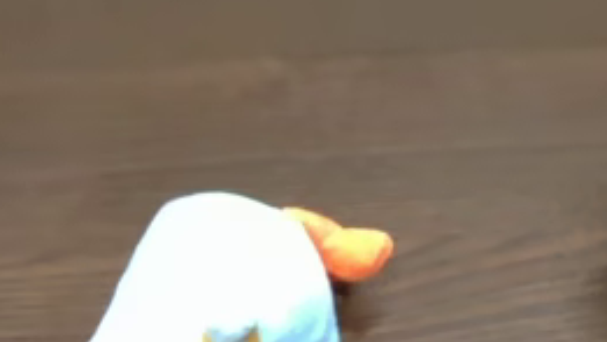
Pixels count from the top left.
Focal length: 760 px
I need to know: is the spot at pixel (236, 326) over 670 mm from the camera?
No.

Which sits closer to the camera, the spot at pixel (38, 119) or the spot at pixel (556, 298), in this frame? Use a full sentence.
Of the spot at pixel (38, 119) and the spot at pixel (556, 298), the shallower in depth is the spot at pixel (556, 298).

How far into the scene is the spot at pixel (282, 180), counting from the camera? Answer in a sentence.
The distance from the camera to the spot at pixel (282, 180) comes out to 463 mm.

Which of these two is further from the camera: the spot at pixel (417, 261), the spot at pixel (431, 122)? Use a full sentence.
Of the pair the spot at pixel (417, 261) and the spot at pixel (431, 122), the one farther out is the spot at pixel (431, 122).

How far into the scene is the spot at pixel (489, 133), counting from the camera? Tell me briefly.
The depth of the spot at pixel (489, 133) is 488 mm.

